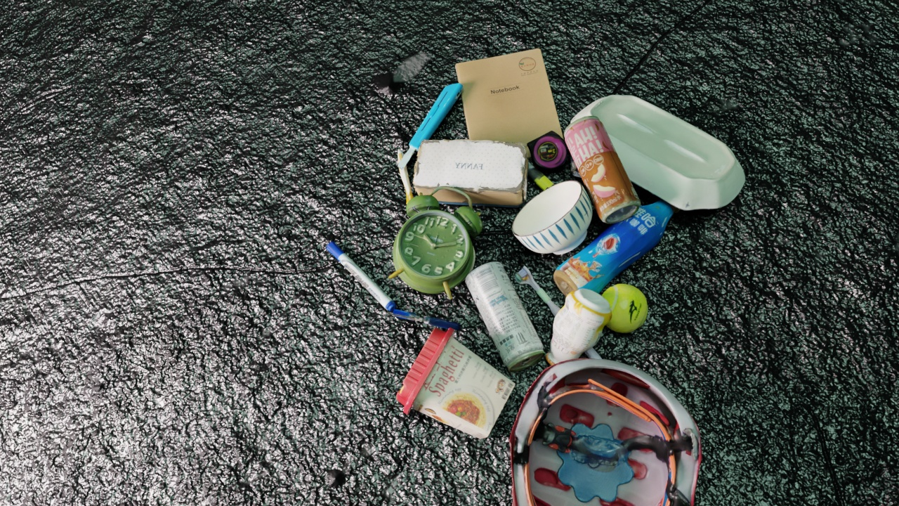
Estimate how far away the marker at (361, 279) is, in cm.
95.3
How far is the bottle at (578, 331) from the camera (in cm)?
84.5
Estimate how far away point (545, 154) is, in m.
0.967
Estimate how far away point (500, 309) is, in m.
0.855
